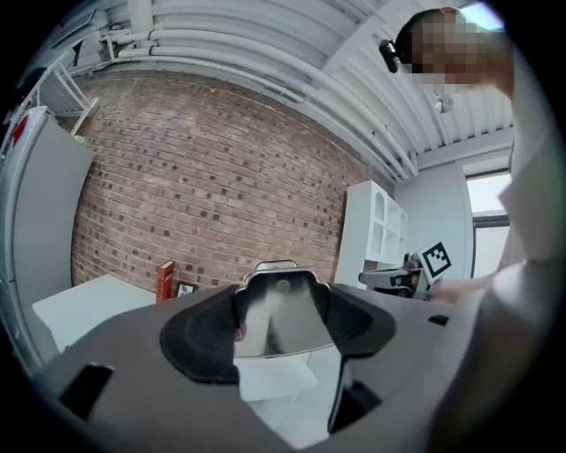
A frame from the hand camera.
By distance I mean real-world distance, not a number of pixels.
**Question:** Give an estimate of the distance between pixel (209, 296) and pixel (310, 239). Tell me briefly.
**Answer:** Around 105.1 centimeters, point to point.

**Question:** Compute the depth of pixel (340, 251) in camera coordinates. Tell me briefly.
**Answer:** Estimated at 112.2 centimeters.

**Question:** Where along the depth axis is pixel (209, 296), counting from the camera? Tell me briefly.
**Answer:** Close to 6.6 centimeters.

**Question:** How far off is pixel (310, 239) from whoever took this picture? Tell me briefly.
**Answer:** 107.6 centimeters from the camera.

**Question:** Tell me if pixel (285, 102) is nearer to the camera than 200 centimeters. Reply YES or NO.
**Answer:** YES

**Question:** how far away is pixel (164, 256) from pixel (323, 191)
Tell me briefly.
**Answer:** Approximately 129.4 centimeters.

